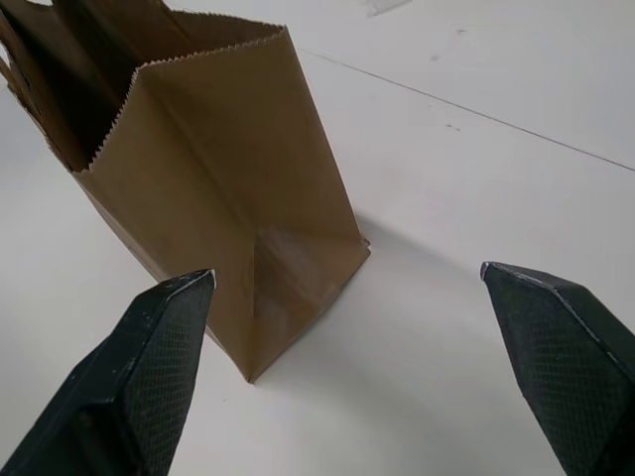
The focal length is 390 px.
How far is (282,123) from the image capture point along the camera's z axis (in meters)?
0.153

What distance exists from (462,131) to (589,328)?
24.3cm

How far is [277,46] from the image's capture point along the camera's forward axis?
5.08 inches

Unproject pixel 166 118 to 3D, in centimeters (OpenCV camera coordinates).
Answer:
(-5.1, -4.2, 13.7)

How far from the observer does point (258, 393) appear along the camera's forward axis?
201 millimetres

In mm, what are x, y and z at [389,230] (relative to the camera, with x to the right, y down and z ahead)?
(47, -5, 241)

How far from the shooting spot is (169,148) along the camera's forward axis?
13.8cm

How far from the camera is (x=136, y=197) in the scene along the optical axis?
12.0cm

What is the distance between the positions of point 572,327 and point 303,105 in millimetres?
117

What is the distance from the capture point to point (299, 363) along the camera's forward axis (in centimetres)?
20.6

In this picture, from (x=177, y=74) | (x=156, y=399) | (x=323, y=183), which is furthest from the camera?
(x=323, y=183)

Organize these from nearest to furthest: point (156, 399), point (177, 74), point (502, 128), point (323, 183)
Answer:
point (156, 399), point (177, 74), point (323, 183), point (502, 128)

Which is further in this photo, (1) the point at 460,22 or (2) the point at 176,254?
(1) the point at 460,22

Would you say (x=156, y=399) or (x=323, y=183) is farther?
(x=323, y=183)

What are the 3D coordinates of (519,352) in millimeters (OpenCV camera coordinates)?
(46, 25, 86)

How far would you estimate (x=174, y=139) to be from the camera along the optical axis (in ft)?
0.463

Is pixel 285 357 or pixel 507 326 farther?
pixel 285 357

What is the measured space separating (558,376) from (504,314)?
0.022m

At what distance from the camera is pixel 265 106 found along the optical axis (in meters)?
0.145

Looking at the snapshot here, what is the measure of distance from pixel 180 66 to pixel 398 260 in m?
0.154

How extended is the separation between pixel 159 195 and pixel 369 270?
0.133 m

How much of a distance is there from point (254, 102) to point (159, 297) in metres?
0.090

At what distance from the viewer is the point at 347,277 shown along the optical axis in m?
0.225
